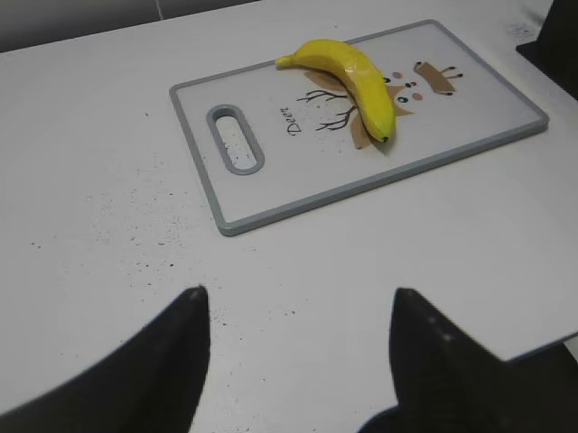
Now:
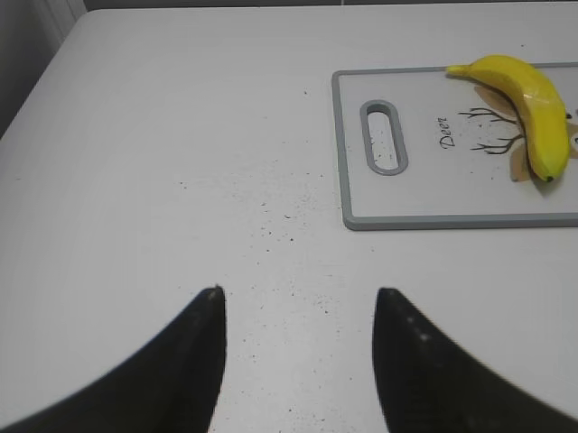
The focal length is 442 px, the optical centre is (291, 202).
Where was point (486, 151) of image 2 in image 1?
[329, 128]
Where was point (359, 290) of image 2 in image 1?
[251, 291]
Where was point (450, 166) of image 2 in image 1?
[302, 150]
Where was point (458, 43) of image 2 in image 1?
[280, 36]
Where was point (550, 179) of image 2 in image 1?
[386, 138]
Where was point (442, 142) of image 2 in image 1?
[289, 130]
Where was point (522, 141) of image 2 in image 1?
[356, 111]
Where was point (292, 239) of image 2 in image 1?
[171, 264]
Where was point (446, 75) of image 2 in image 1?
[276, 67]
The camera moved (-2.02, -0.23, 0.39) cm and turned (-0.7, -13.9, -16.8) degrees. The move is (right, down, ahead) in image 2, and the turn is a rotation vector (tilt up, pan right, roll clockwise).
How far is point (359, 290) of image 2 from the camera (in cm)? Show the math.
Match in image 1: (251, 291)
Lens distortion: small
With the camera's turn undone = (251, 291) rotated by (0.7, 13.9, 16.8) degrees = (334, 286)
Parallax in x = 334 - 359 = -25 px
Pixels from centre = 334 - 291 = 43 px
Depth = (focal length · move right - pixels from centre · move ahead) / parallax = (442 · (-2.02) - 43 · 0.39) / (-25) = (-892.84 - 16.77) / (-25) = -909.61 / (-25) = 36.4 cm
